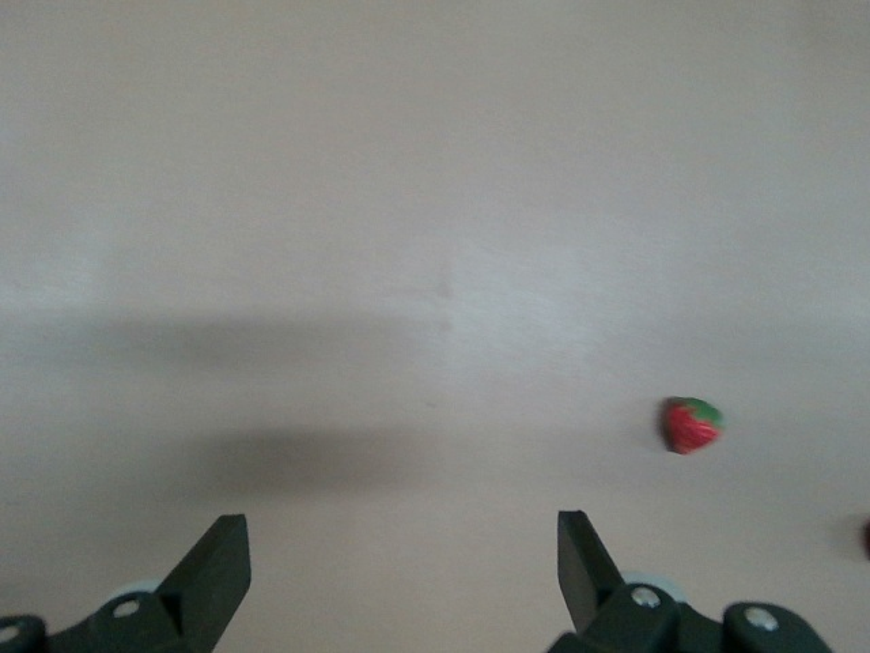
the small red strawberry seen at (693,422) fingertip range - 0.235 m
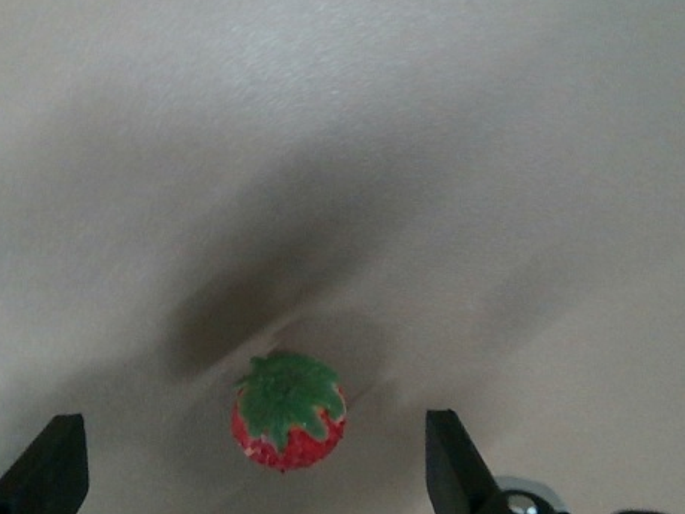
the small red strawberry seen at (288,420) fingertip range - 0.010 m
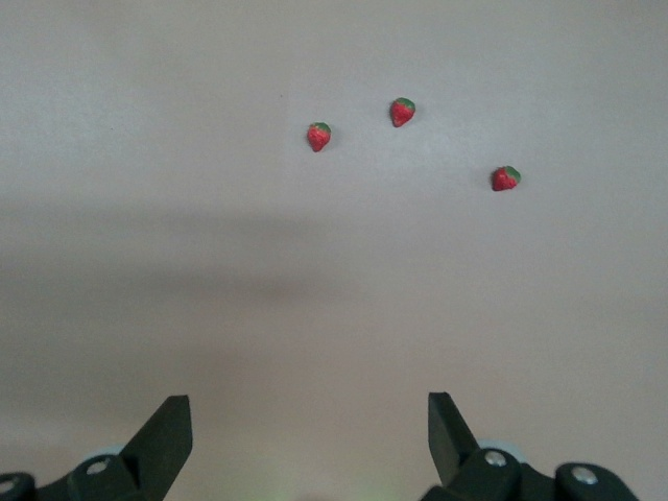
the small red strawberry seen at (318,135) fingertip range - 0.437 m
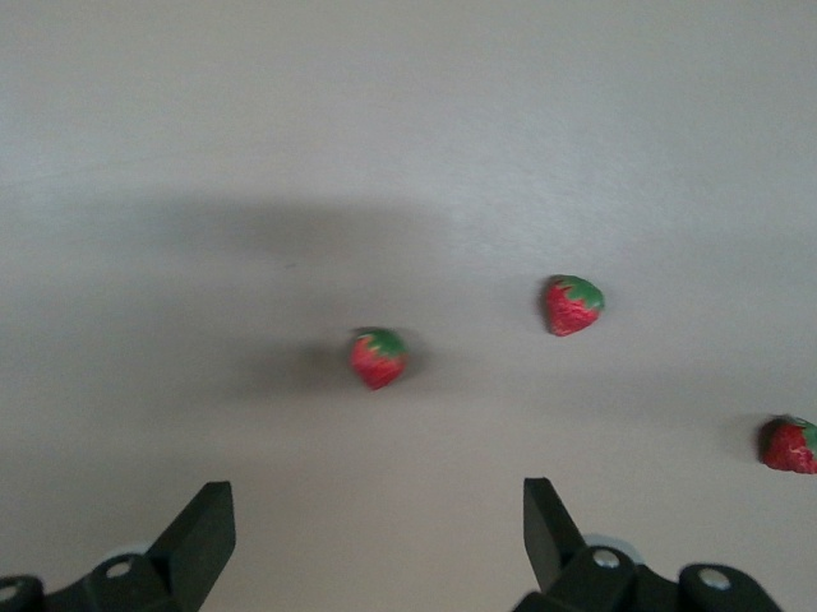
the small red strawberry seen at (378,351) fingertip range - 0.125 m
